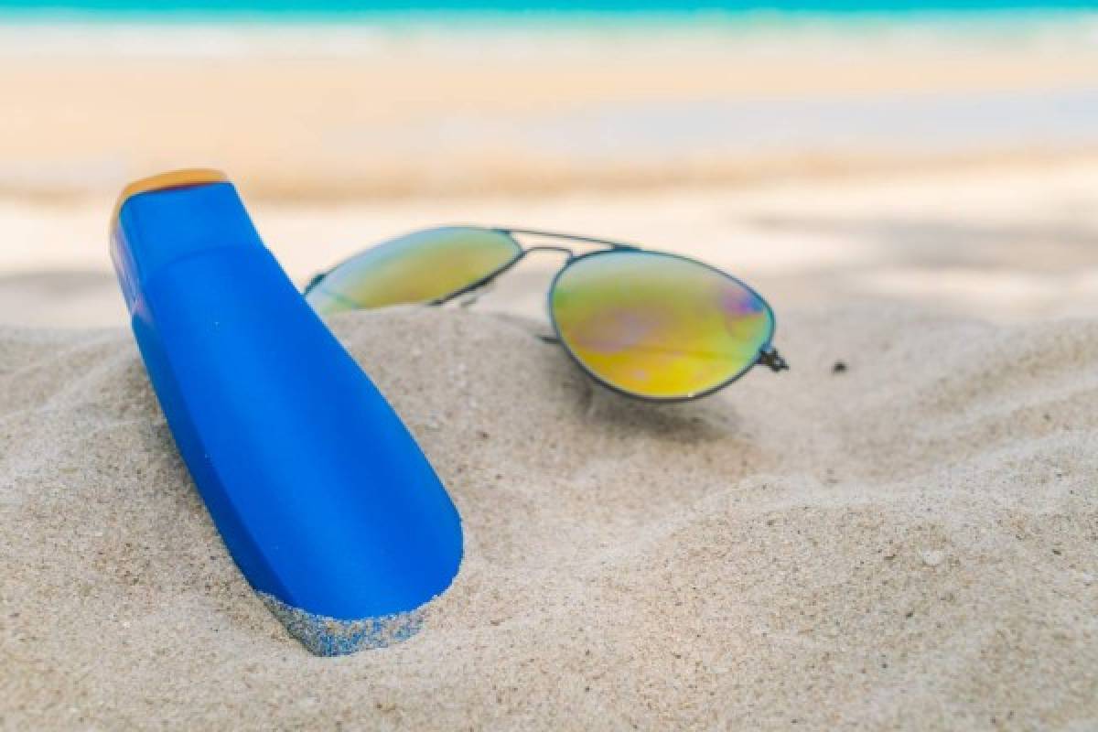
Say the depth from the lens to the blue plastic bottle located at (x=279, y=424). 39.2 cm.
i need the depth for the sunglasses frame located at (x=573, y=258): 51.6 cm.
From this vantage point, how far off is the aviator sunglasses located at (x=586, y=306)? 50.1 cm.
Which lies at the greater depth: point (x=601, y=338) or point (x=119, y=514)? Point (x=601, y=338).
